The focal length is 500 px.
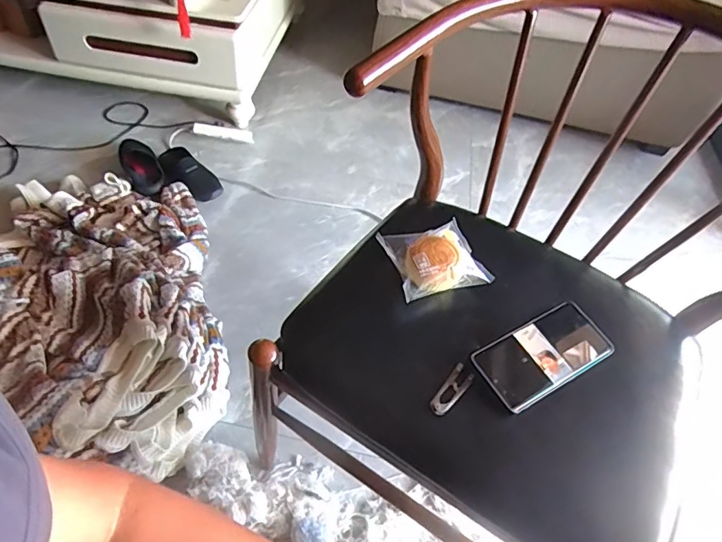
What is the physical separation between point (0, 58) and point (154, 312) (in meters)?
0.869

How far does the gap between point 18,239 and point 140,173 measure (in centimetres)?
30.8

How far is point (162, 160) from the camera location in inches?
48.56

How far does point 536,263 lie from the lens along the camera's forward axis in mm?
684

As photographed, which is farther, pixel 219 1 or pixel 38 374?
pixel 219 1

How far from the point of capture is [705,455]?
2.866 ft

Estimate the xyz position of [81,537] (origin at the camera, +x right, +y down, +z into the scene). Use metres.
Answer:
(-0.149, 0.142, 0.251)

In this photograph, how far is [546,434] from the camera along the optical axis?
1.765 feet

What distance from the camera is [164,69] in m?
1.240

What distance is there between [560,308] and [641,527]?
9.12 inches

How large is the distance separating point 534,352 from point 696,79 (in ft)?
3.694

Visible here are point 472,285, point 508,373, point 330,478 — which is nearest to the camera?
point 508,373

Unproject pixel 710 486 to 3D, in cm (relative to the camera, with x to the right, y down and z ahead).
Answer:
(55.0, 34.4, 85.5)

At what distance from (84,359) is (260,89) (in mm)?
1013

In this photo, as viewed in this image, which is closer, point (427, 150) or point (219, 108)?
point (427, 150)

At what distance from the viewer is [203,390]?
852 mm

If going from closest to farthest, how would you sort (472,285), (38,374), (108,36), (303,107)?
(472,285)
(38,374)
(108,36)
(303,107)

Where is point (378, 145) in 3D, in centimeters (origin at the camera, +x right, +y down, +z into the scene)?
(4.3, -35.5, 143.3)

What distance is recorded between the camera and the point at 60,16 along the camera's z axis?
108.8cm

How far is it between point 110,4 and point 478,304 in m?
1.065

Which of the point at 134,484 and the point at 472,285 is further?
the point at 472,285

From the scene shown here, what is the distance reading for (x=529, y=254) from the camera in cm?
70.0

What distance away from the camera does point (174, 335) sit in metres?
0.840
